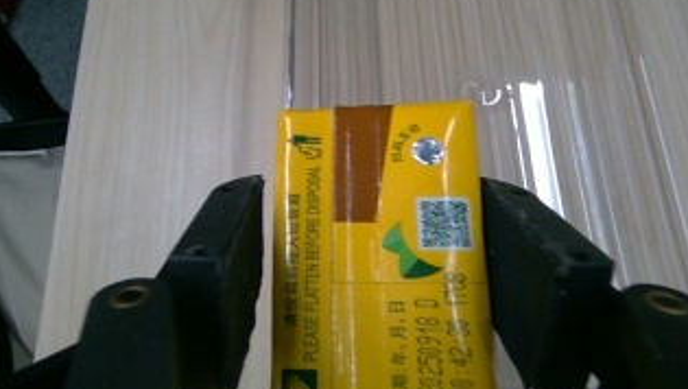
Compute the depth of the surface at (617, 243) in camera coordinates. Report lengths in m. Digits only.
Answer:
0.200
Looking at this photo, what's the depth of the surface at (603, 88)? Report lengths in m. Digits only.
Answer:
0.221
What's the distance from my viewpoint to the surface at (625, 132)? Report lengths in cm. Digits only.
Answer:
21.4
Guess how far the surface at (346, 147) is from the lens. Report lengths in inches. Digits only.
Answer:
3.7
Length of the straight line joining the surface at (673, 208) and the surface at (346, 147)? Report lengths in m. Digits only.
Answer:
0.175
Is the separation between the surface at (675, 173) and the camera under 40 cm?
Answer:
Yes
